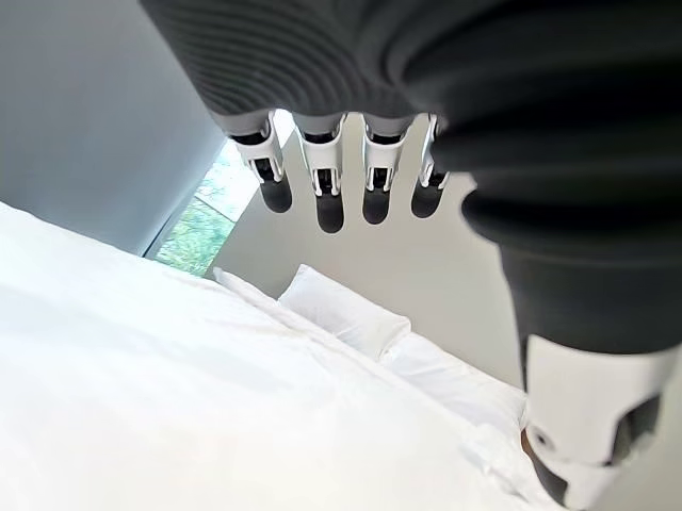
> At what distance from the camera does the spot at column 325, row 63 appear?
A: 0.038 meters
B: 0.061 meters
B
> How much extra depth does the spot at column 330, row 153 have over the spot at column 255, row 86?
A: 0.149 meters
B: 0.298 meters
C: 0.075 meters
C
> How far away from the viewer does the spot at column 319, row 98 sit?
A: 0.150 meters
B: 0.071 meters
B
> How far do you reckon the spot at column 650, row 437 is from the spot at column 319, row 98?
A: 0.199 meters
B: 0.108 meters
B
